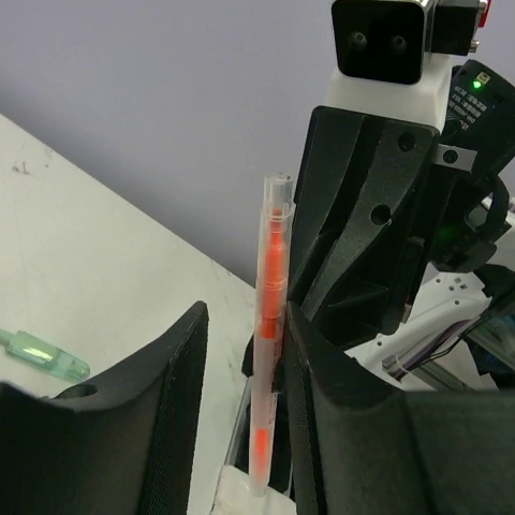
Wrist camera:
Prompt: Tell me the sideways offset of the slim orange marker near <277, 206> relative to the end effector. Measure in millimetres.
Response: 12 millimetres right

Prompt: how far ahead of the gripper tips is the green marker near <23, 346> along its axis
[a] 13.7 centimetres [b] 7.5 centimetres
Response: a

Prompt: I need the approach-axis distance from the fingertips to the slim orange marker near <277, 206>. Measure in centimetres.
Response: 1.0 centimetres

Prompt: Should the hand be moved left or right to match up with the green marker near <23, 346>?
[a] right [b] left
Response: b

